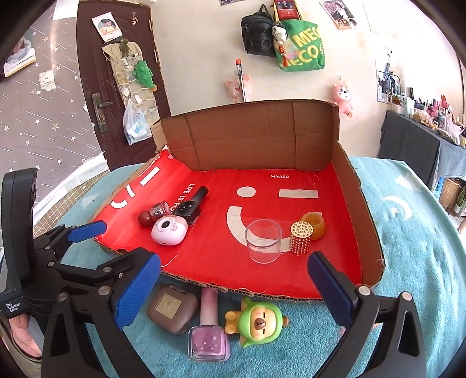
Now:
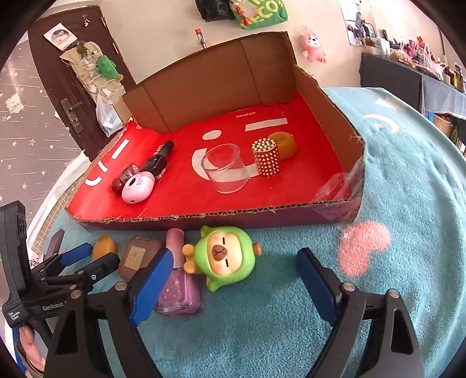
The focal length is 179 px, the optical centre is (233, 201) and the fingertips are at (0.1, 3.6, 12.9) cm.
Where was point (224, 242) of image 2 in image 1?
[264, 316]
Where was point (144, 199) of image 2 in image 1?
[175, 244]
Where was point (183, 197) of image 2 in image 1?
[217, 256]
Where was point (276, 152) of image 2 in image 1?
[310, 238]
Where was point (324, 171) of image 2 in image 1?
[345, 264]
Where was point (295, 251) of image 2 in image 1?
[310, 323]
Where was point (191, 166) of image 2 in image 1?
[226, 225]
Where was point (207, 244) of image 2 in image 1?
[251, 317]
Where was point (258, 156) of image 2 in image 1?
[295, 238]
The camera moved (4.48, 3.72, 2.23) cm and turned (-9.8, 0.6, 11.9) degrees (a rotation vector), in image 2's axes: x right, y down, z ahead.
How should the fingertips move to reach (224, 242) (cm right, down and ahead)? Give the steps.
Match in image 1: (264, 316)
Lens distortion: too large to triangulate
Depth by eye ≈ 11.0 cm
Right of the camera = (x − centre x) × depth / focal length = (224 − 233) × 11.0 / 179 = -0.6 cm
Down from the camera = (y − centre y) × depth / focal length = (242 − 201) × 11.0 / 179 = 2.5 cm
From the fingertips = (right, down, depth) − fingertips = (-0.6, 2.5, 11.0) − (0.1, 3.6, 12.9) = (-0.7, -1.1, -1.9) cm
Between the fingers? maybe
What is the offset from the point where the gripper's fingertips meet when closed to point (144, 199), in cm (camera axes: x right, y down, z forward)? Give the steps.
Match in image 1: (175, 244)
Lens distortion: too large to triangulate
Depth by eye ≈ 21.1 cm
Right of the camera ≈ -11.6 cm
Down from the camera ≈ -0.3 cm
From the fingertips = (right, down, depth) − fingertips = (-11.6, -0.3, 21.1) − (0.1, 3.6, 12.9) = (-11.7, -3.9, 8.2) cm
Between the fingers? no
